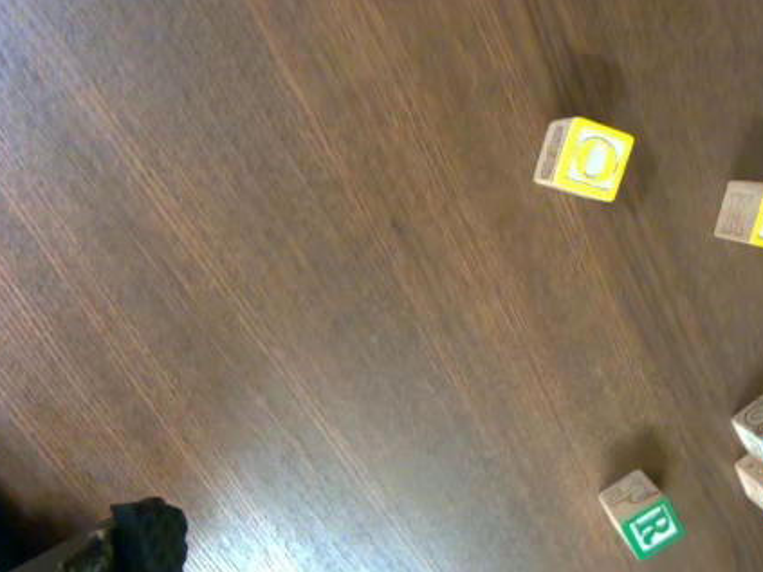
* **gripper centering move for the yellow-faced cube at 581,166:** right: 1.9 in, then up: 0.8 in
* **forward reach from the fingertips to the yellow-faced cube at 581,166:** 7.5 in
